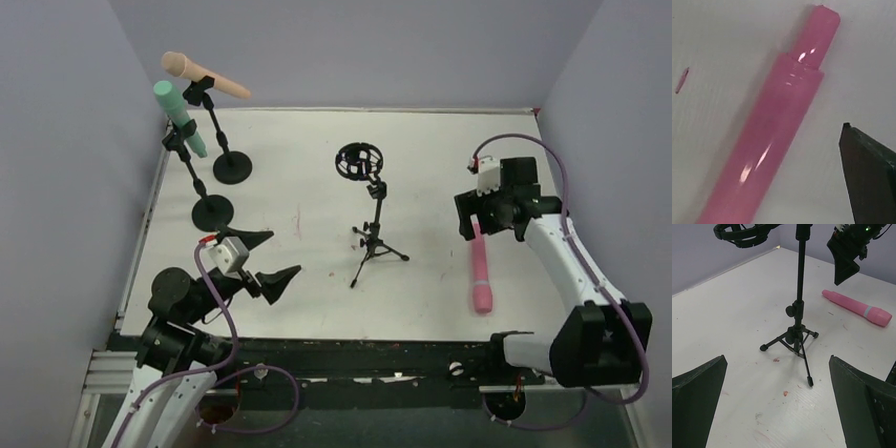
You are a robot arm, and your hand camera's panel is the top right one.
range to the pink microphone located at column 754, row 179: 240 mm
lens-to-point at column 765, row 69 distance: 249 mm
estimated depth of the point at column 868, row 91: 263 mm
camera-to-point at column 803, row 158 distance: 274 mm
